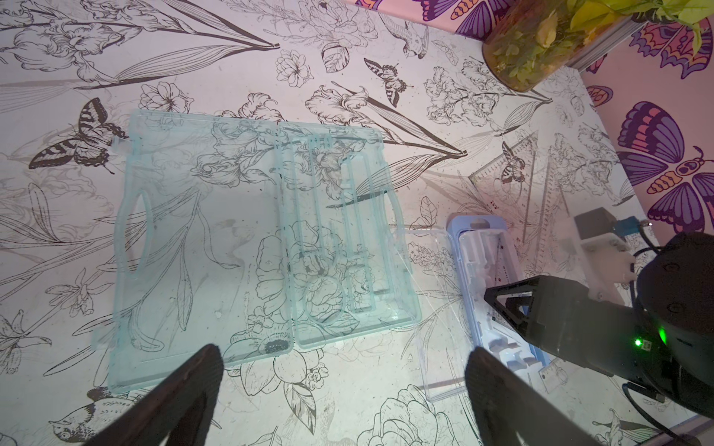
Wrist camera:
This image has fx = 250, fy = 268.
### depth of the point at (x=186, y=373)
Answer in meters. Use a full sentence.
In camera coordinates, the point at (x=186, y=373) has a depth of 0.078 m.

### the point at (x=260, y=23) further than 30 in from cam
No.

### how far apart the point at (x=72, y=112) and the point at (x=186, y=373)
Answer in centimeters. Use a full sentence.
The estimated distance from the point at (x=186, y=373) to the point at (x=72, y=112) is 34.2 cm.

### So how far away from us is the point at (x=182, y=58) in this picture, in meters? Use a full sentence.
The point at (x=182, y=58) sits 0.325 m from the camera.

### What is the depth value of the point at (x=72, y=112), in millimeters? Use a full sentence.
Seen from the camera, the point at (x=72, y=112) lies at a depth of 266 mm.

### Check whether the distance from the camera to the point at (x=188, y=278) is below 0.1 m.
No.

